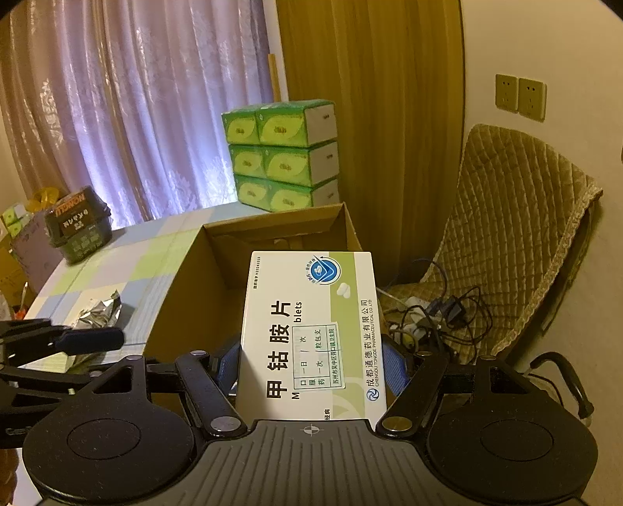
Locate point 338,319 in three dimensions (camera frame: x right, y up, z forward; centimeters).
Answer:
(1.2, -3.0, 12.9)

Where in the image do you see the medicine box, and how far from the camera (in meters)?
(311, 334), 0.125 meters

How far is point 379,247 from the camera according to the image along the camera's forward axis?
92.8cm

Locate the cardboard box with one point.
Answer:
(218, 281)

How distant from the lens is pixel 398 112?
69.6 cm

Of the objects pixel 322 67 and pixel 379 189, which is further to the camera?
pixel 379 189

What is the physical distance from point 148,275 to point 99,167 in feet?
4.228

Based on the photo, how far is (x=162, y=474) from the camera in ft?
0.120

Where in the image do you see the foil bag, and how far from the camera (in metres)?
(100,312), 0.402 metres

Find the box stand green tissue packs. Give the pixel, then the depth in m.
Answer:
[280, 154], 0.573 m

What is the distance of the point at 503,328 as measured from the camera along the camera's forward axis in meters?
0.566

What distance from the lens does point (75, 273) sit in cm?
58.9

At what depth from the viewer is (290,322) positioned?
0.128 metres

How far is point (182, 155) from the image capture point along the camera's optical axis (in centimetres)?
146.9

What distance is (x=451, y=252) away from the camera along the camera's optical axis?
2.646ft

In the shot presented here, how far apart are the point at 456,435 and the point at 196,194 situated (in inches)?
69.39

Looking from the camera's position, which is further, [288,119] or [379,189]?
[379,189]

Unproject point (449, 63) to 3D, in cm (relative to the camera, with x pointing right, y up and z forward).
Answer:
(37.8, 53.1, 62.0)

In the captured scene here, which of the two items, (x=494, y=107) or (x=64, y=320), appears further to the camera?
(x=494, y=107)

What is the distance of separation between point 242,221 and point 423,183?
630mm

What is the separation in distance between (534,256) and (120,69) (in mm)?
1860
